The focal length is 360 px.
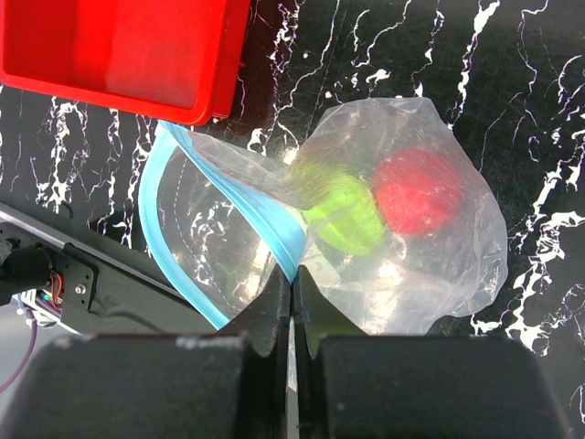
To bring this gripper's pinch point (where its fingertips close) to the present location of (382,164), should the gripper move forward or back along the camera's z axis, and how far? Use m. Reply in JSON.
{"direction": "forward", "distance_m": 0.206}

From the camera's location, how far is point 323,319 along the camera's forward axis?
0.287ft

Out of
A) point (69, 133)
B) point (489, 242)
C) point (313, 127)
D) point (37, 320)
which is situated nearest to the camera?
point (489, 242)

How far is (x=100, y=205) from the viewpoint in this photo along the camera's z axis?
489 millimetres

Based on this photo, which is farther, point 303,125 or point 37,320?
point 37,320

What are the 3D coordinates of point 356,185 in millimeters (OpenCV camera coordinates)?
(58, -37, 350)

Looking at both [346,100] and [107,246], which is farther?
[107,246]

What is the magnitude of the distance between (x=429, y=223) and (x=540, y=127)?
0.418 ft

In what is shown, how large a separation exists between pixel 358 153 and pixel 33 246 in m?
0.48

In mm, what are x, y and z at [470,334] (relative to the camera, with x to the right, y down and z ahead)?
(174, 111, 355)

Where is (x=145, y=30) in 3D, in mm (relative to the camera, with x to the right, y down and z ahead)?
(-183, -235, 431)

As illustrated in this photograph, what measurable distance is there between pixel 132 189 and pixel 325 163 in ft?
0.87

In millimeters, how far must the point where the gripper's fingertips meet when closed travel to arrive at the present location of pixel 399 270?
236

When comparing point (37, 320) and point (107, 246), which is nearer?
point (107, 246)

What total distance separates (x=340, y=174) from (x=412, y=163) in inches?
2.78

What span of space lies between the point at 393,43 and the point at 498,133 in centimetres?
13.2

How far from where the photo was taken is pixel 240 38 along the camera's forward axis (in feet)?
1.22

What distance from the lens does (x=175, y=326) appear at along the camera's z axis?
47.0 centimetres

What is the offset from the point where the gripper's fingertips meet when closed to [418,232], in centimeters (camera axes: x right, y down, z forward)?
(12.1, -1.0, 20.1)

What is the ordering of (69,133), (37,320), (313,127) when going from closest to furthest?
(313,127)
(69,133)
(37,320)

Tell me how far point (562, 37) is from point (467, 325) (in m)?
0.27

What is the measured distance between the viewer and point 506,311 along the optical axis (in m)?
0.34

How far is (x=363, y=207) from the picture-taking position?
13.50 inches

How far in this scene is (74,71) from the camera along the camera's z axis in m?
0.47

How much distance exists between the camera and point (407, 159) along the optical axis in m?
0.35

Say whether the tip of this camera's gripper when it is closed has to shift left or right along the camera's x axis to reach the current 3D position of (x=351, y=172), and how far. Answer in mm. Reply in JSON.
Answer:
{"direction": "right", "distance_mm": 57}

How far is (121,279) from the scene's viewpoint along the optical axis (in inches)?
19.37
